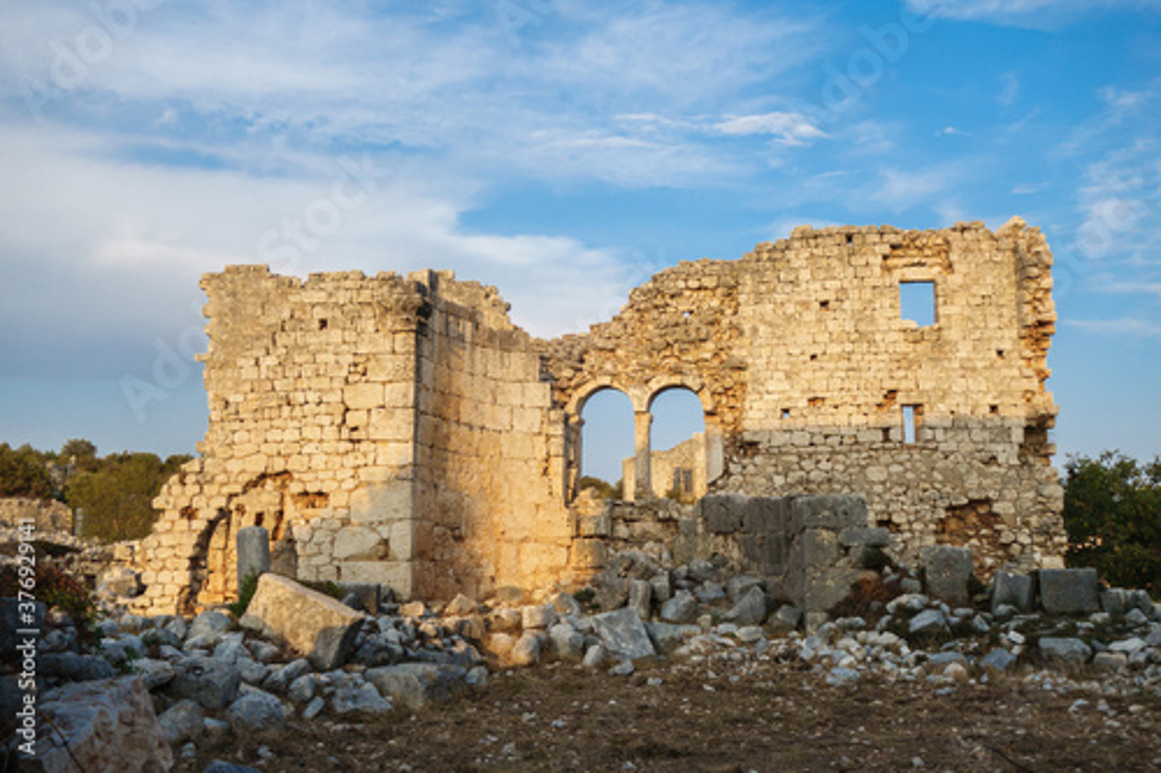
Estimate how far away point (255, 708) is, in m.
6.969
